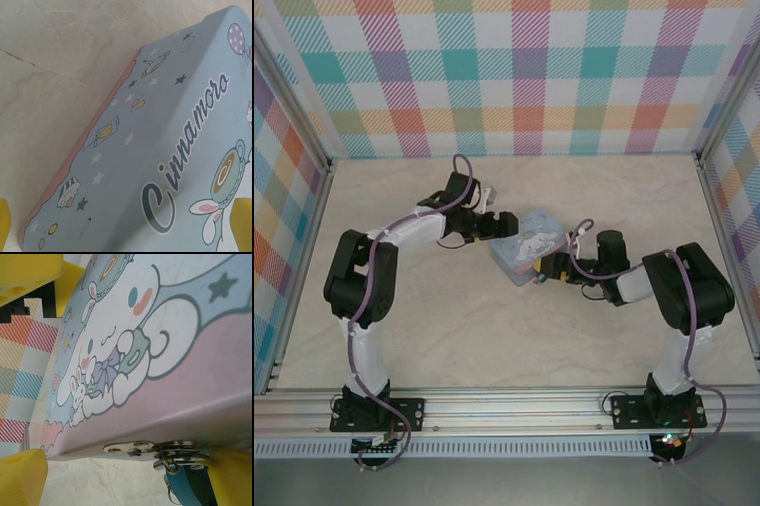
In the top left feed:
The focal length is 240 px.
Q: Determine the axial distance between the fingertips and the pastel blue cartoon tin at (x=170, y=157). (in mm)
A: 11
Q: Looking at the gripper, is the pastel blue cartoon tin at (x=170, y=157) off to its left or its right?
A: right
